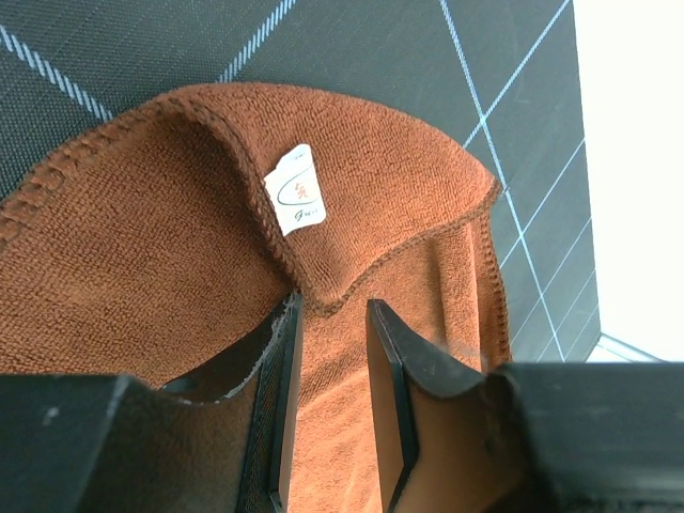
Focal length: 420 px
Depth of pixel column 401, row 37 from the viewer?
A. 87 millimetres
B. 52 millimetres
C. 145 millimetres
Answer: C. 145 millimetres
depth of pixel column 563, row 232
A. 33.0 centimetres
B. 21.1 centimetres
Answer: A. 33.0 centimetres
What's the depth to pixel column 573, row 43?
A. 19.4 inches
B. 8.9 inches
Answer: B. 8.9 inches
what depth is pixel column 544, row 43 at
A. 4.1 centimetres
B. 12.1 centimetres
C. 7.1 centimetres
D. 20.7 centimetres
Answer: D. 20.7 centimetres
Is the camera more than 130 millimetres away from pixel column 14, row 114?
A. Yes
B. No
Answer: B. No
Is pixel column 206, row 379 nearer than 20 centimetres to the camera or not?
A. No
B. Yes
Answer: B. Yes
